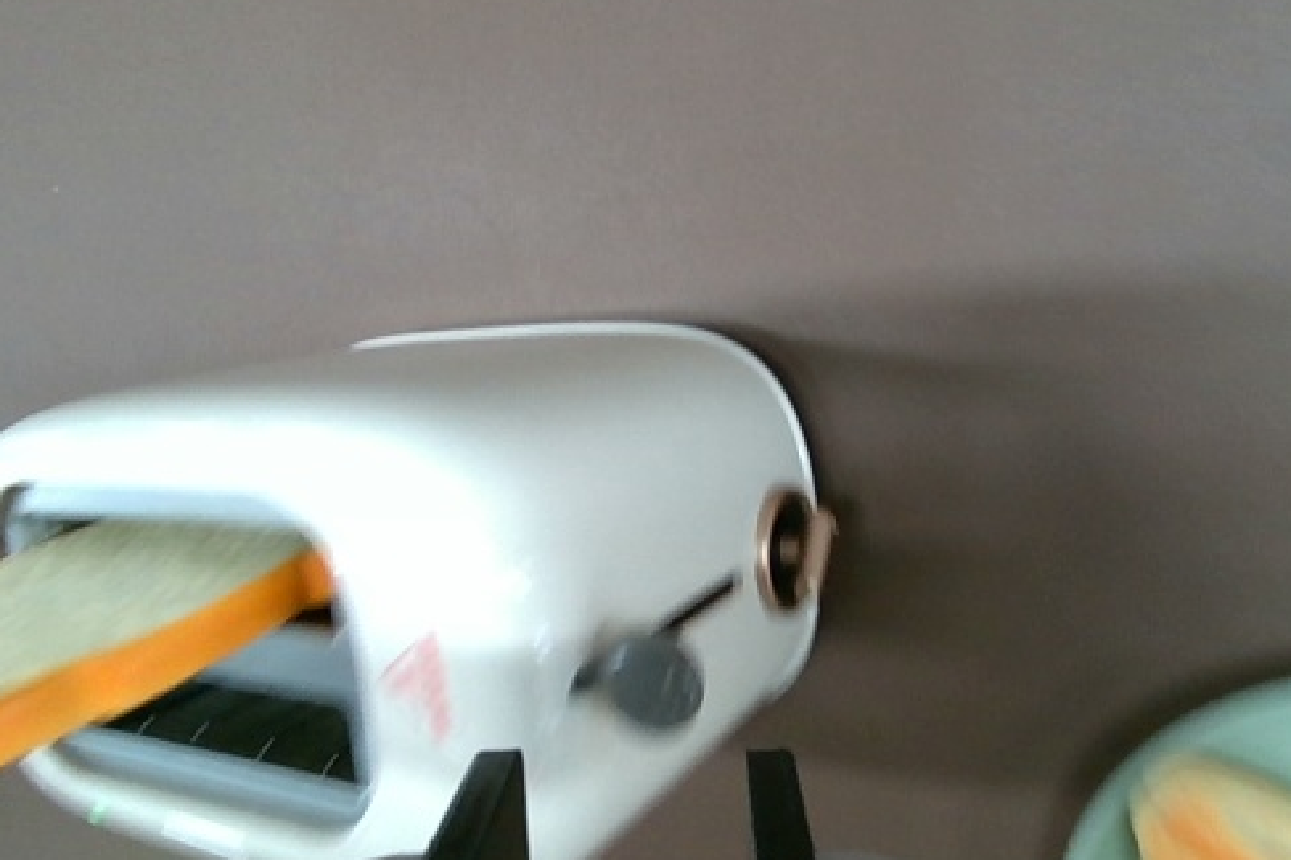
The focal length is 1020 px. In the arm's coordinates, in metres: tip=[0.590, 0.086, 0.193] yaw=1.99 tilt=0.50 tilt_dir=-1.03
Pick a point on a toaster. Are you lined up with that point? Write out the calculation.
Toaster: pixel (535, 509)
Going straight down, the gripper lands at: (968, 489)
Offset right in the image ≈ -0.059 m
Offset up in the image ≈ 0.023 m
Image right, in the arm's axes = (cos(yaw), sin(yaw)) = (cos(1.99), sin(1.99)) = (-0.407, 0.913)
Image up, in the arm's axes = (-sin(yaw), cos(yaw)) = (-0.913, -0.407)
Move = offset right × image right + offset up × image up = -0.059 × (-0.407, 0.913) + 0.023 × (-0.913, -0.407) = (0.003, -0.063) m
New position = tip + move = (0.590, 0.086) + (0.003, -0.063) = (0.593, 0.023) m
Distance to move = √(0.003² + (-0.063)²) = 0.063 m
Lined up (within 0.02 m)? 0.063 ≥ 0.02, so no
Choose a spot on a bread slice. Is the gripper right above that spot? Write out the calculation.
Bread slice: pixel (59, 649)
Going straight down, the gripper lands at: (968, 489)
Offset right in the image ≈ -0.148 m
Offset up in the image ≈ -0.004 m
Image right, in the arm's axes = (cos(yaw), sin(yaw)) = (cos(1.99), sin(1.99)) = (-0.407, 0.913)
Image up, in the arm's axes = (-sin(yaw), cos(yaw)) = (-0.913, -0.407)
Move = offset right × image right + offset up × image up = -0.148 × (-0.407, 0.913) + (-0.004) × (-0.913, -0.407) = (0.064, -0.133) m
New position = tip + move = (0.590, 0.086) + (0.064, -0.133) = (0.654, -0.047) m
Distance to move = √(0.064² + (-0.133)²) = 0.148 m
Lined up (within 0.02 m)? 0.148 ≥ 0.02, so no
